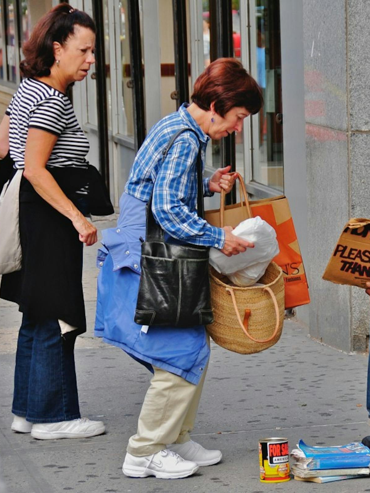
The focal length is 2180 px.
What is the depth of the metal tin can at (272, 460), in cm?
839.8
